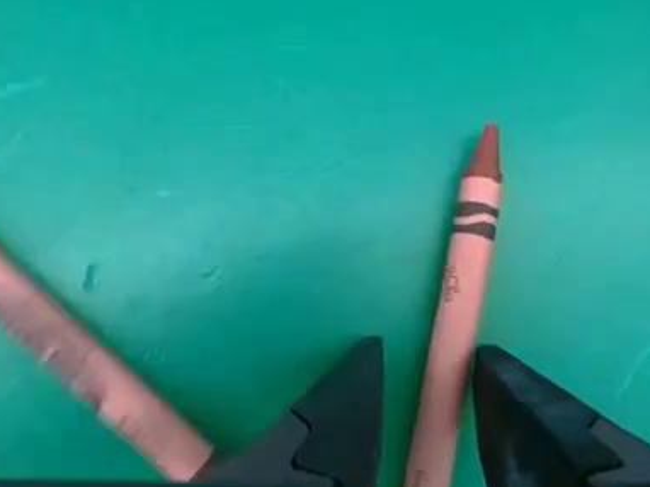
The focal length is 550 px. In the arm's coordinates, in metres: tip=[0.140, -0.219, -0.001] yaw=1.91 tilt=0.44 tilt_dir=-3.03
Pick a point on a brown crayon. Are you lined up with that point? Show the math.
Brown crayon: pixel (446, 344)
Going straight down, the gripper lands at: (418, 368)
Gap right in the picture ≈ 0.003 m
Gap up in the picture ≈ 0.005 m
Picture right, in the arm's axes = (cos(yaw), sin(yaw)) = (cos(1.91), sin(1.91)) = (-0.333, 0.943)
Picture up, in the arm's axes = (-sin(yaw), cos(yaw)) = (-0.943, -0.333)
Move = gap right · picture right + gap up · picture up = 0.003 · (-0.333, 0.943) + 0.005 · (-0.943, -0.333) = (-0.006, 0.001) m
New position = tip + move = (0.140, -0.219) + (-0.006, 0.001) = (0.134, -0.218) m
Length of the move = √((-0.006)² + 0.001²) = 0.006 m
Lined up (within 0.02 m)? 0.006 < 0.02, so yes
